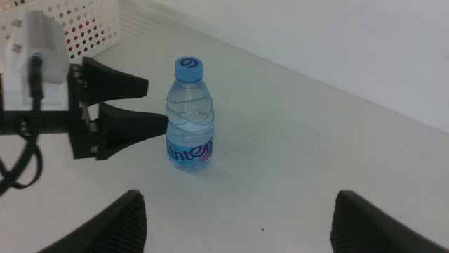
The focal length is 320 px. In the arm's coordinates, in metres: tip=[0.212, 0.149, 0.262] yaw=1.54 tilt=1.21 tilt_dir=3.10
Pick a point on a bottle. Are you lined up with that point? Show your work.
Bottle: pixel (190, 116)
Going straight down, the gripper lands: below the image
Offset right in the image ≈ -0.041 m
Offset up in the image ≈ 0.230 m
Image right, in the arm's axes = (cos(yaw), sin(yaw)) = (cos(1.54), sin(1.54)) = (0.031, 1.000)
Image up, in the arm's axes = (-sin(yaw), cos(yaw)) = (-1.000, 0.031)
Move = offset right × image right + offset up × image up = -0.041 × (0.031, 1.000) + 0.230 × (-1.000, 0.031) = (-0.231, -0.034) m
Target = tip + move = (0.212, 0.149) + (-0.231, -0.034) = (-0.019, 0.115) m
Distance to move = √((-0.231)² + (-0.034)²) = 0.233 m
Lined up (within 0.02 m)? 0.233 ≥ 0.02, so no
